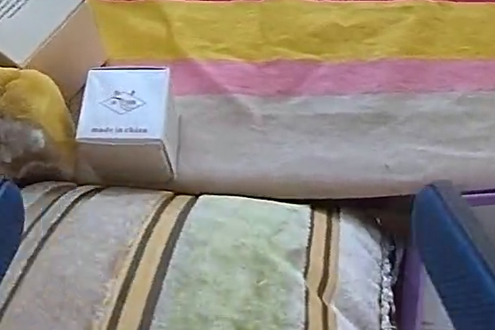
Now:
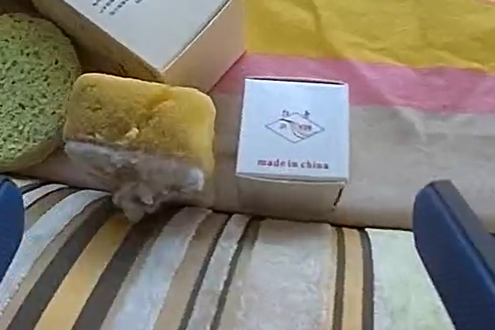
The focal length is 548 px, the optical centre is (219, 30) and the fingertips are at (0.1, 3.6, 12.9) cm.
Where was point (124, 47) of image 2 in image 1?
out of view
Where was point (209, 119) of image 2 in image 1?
[51, 95]
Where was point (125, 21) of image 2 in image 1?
out of view
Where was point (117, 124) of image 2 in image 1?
out of view
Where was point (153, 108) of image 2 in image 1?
[6, 85]
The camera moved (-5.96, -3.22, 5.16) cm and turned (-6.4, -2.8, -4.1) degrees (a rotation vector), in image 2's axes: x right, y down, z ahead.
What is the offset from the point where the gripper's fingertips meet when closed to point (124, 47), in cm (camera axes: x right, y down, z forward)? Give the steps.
In image 1: out of view, so can't triangulate
Depth: about 20.4 cm
Right of the camera = (x - centre x) * depth / focal length = (124 - 219) * 20.4 / 548 = -3.5 cm
Down from the camera = (y - centre y) * depth / focal length = (47 - 30) * 20.4 / 548 = 0.6 cm
Offset = (right, down, depth) - fingertips = (-3.5, 0.6, 20.4) - (0.1, 3.6, 12.9) = (-3.6, -3.0, 7.5) cm
Between the fingers? no
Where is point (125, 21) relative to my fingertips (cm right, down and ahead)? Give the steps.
In image 1: out of view, so can't triangulate
Depth: about 20.9 cm
Right of the camera = (x - centre x) * depth / focal length = (125 - 219) * 20.9 / 548 = -3.6 cm
Down from the camera = (y - centre y) * depth / focal length = (21 - 30) * 20.9 / 548 = -0.3 cm
Offset = (right, down, depth) - fingertips = (-3.6, -0.3, 20.9) - (0.1, 3.6, 12.9) = (-3.7, -3.9, 8.0) cm
Between the fingers? no
